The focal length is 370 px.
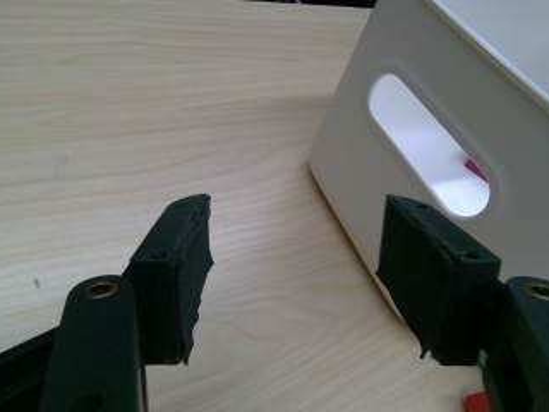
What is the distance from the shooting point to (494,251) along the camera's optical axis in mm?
159

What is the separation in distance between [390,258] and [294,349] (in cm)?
12.7

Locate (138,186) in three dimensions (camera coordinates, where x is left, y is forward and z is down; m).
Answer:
(0.089, 0.240, -0.013)

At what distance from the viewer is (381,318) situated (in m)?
0.23

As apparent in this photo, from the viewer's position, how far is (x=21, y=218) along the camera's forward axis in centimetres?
20.5

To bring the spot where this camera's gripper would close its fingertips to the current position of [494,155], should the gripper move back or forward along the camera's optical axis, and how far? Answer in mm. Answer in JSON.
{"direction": "forward", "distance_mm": 36}

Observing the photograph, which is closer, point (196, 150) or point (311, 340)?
point (311, 340)

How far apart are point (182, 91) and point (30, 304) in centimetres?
19.5

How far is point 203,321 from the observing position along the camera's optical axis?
0.20 m

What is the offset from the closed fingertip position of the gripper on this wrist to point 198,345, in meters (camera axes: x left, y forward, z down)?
(0.046, 0.079, 0.065)

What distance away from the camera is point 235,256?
230mm

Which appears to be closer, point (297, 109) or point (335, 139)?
point (335, 139)

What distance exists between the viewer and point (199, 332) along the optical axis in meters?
0.20

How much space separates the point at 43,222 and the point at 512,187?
0.764 ft

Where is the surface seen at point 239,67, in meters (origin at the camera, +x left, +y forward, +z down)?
(0.033, 0.347, -0.129)

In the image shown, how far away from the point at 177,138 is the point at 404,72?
0.537 ft

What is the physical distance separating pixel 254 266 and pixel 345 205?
0.235ft

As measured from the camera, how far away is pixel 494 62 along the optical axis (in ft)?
0.46

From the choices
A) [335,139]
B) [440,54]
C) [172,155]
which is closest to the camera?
[440,54]

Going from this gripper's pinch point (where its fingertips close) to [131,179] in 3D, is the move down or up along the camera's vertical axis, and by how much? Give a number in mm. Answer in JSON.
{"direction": "up", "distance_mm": 25}

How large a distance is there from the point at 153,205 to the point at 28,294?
83 mm

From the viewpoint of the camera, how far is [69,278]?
19.4 centimetres

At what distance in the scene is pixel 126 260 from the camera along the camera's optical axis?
20.8 centimetres

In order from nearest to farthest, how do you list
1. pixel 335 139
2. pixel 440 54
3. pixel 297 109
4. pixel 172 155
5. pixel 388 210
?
pixel 388 210, pixel 440 54, pixel 335 139, pixel 172 155, pixel 297 109

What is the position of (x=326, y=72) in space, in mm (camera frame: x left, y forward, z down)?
(-54, 385, -137)

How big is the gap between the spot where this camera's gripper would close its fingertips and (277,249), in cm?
12.9

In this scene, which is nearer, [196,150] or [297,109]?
[196,150]
